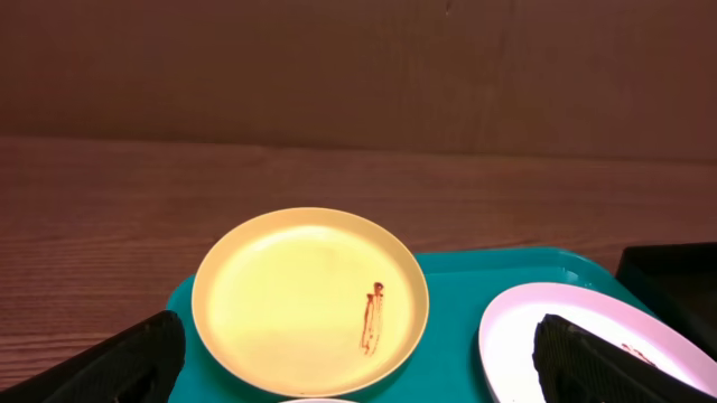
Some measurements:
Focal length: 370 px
Prompt: the depth at the yellow-green plate at (310, 297) (m)?
Response: 0.307

Prompt: the depth at the spot at (492, 362) (m)?
Response: 0.272

Prompt: the depth at the spot at (301, 40) (m)?
Response: 0.510

